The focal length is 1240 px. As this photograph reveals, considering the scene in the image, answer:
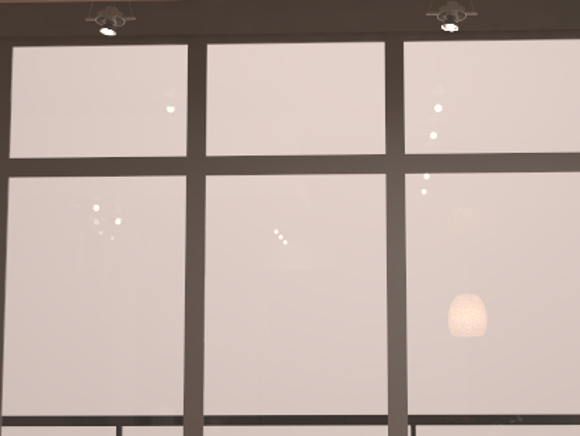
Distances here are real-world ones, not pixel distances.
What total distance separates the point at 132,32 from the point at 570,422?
2974 millimetres

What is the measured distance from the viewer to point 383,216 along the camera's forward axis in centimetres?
625

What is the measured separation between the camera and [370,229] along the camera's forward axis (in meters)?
6.25

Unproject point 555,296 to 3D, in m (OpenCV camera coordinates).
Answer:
(1.33, 0.39, 6.13)

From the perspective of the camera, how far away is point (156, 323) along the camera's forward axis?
6.28 m

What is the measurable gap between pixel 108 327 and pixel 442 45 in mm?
2227

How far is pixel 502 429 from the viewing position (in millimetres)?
6072

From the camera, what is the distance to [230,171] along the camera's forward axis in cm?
634

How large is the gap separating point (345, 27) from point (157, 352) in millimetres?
1911

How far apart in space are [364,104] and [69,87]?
1537 millimetres

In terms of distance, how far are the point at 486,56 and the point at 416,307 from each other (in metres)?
1.34

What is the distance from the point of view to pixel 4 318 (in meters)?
6.35

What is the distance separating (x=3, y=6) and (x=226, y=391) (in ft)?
7.58

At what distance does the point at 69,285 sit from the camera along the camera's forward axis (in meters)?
6.34

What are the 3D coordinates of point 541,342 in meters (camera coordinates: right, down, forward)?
(1.25, 0.62, 6.11)

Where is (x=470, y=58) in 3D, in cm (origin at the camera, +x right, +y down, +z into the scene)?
(93, -82, 631)

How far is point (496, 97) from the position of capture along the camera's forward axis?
628cm

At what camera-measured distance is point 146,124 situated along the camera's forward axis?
21.0 feet
